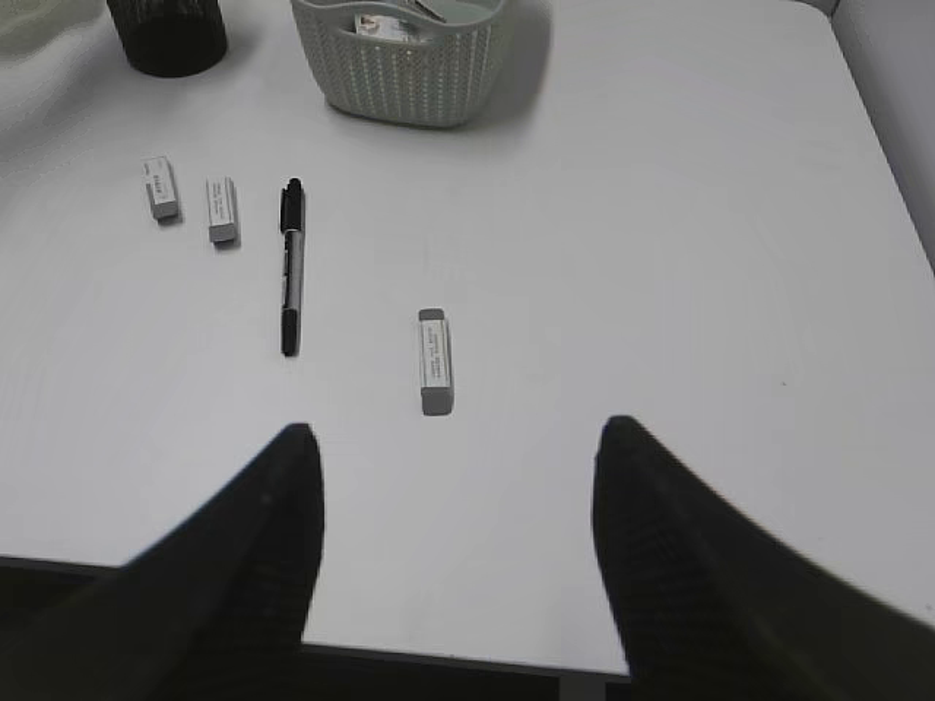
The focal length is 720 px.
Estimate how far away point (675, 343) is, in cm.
41.4
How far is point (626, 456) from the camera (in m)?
0.103
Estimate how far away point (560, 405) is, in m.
0.387
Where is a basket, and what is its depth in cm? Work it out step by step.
Position in the image: (417, 66)
Edges: (308, 64), (503, 64)
Size in the image = 503 − 308 = 195 px
Physical size ≈ 13.5 cm
Depth = focal length × physical size / size in the image = 720 × 13.5 / 195 = 49.8 cm
